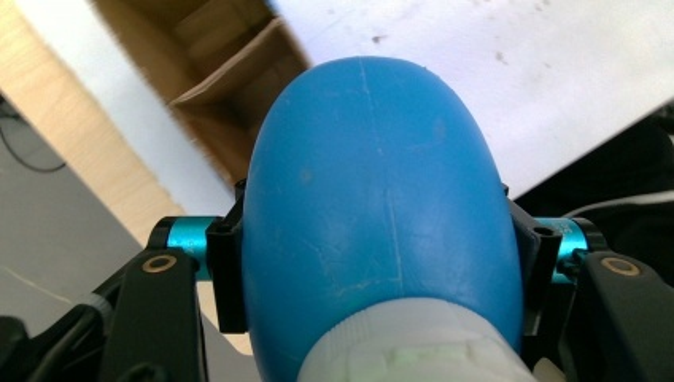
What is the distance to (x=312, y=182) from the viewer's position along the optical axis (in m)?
0.072

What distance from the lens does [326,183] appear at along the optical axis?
0.071m

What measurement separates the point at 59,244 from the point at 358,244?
1382mm

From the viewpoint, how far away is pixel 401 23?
0.384m

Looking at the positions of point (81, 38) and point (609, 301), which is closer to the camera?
point (609, 301)

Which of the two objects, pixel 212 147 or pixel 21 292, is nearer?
pixel 212 147

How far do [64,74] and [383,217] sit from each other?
0.474 meters

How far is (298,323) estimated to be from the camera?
0.064 metres

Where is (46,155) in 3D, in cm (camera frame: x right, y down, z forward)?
(-88.1, -10.9, 103.9)

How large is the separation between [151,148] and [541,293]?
0.433 m

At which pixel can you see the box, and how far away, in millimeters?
[215, 80], 236 millimeters

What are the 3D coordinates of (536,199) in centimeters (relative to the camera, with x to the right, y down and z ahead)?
(33.6, 1.4, 57.8)

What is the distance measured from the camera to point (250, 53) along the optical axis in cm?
23.8

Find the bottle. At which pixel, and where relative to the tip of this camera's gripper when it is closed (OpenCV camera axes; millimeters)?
[377,199], offset (-2, -6, -45)

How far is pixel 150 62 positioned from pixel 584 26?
455mm

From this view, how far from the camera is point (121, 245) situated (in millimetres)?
1113

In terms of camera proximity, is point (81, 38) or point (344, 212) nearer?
point (344, 212)

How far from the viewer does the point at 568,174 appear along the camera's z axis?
55.9 cm

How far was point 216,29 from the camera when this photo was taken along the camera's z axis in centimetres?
37.9
